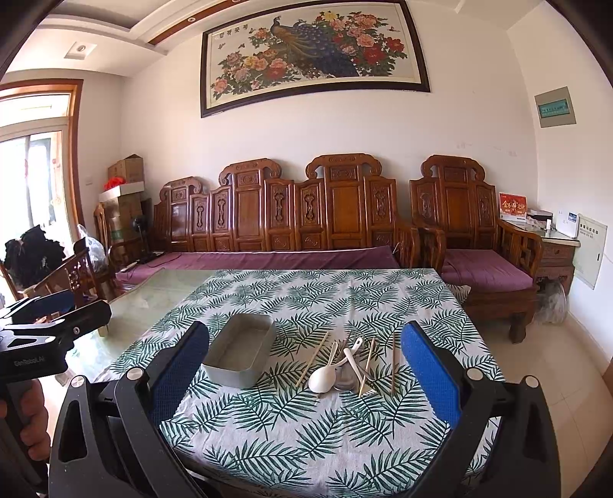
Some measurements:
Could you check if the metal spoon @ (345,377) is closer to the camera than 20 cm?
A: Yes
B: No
B
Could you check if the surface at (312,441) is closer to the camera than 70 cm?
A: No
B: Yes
B
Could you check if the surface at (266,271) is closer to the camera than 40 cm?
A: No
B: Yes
A
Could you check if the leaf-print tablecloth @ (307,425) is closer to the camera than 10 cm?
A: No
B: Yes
A
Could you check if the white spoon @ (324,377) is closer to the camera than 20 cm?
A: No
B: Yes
A
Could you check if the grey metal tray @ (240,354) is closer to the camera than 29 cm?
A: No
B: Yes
A
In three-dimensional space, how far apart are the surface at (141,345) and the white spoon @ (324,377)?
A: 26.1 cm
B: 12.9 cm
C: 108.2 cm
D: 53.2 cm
D
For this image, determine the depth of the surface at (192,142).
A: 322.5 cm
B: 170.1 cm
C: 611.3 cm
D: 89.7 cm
B
